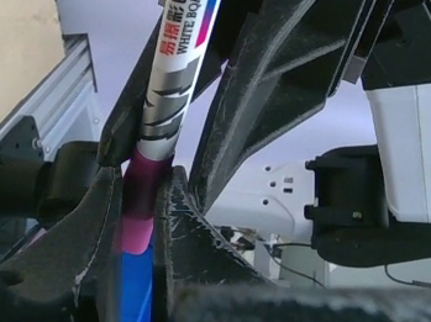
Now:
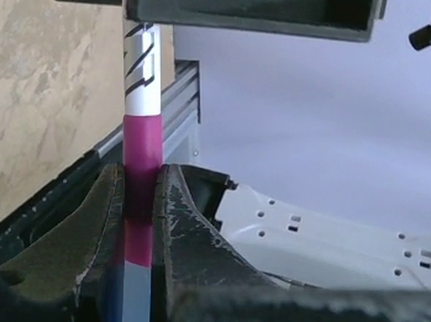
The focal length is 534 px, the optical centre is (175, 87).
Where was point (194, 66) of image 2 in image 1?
[84, 38]
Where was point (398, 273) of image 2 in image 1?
[265, 202]
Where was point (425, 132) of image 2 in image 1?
hidden
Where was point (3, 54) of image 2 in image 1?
out of view
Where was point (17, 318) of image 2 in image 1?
on the gripper
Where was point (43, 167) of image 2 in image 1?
out of view
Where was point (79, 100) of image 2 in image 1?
out of view
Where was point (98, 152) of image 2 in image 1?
out of view
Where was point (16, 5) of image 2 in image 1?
out of view
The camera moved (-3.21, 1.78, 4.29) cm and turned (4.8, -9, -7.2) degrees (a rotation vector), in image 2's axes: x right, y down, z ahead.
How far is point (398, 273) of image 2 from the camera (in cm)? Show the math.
Match in image 1: (265, 202)
Lens distortion: small
Without the rotation = (265, 202) rotated by (-4.8, 9, 7.2) degrees = (338, 272)
Parallax in x = 338 - 398 = -60 px
Pixels from centre = 338 - 175 = 163 px
Depth = (focal length · move right - pixels from centre · move ahead) / parallax = (534 · (-3.21) - 163 · 4.29) / (-60) = (-1714.14 - 699.27) / (-60) = -2413.41 / (-60) = 40.2 cm
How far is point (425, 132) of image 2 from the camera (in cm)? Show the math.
Match in image 1: hidden, so can't triangulate
Estimated depth ≈ 68.2 cm
